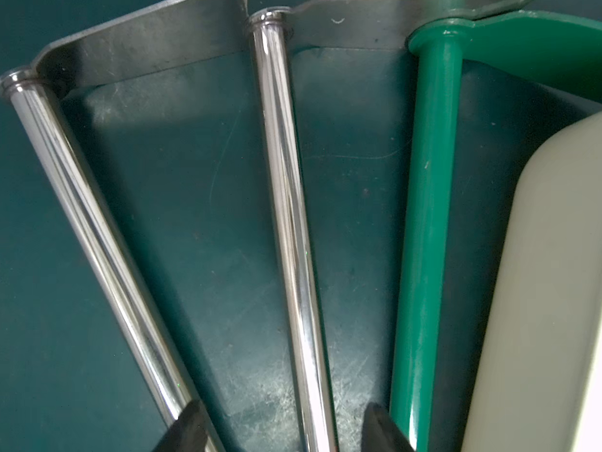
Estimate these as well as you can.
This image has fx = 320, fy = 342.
- Quick one: depth of the outer steel hoe at (95,240)? [m] Format: JSON
- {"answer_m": 0.163}
- How far into the scene is the spot at (389,367), counting from the camera? [m] Format: JSON
- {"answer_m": 0.200}
- Where along the depth axis is the spot at (516,302), counting from the camera? [m] Format: JSON
- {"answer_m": 0.176}
- Guess how far the spot at (97,348) is from the lens. [m] Format: JSON
- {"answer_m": 0.185}
- Estimate depth: the spot at (530,211). [m] Format: JSON
- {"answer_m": 0.182}
